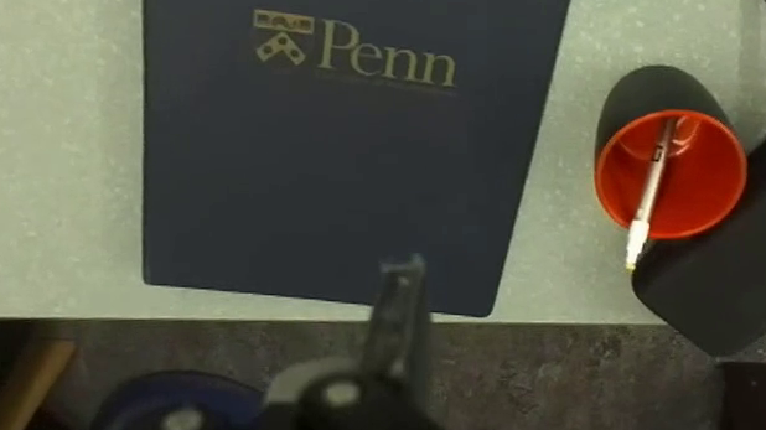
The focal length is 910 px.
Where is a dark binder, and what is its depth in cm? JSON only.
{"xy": [352, 36], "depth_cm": 57.9}
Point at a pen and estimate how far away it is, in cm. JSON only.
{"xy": [666, 135], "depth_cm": 56.7}
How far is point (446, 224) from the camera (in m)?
0.661
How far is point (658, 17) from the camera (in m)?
0.581
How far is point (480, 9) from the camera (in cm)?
57.4
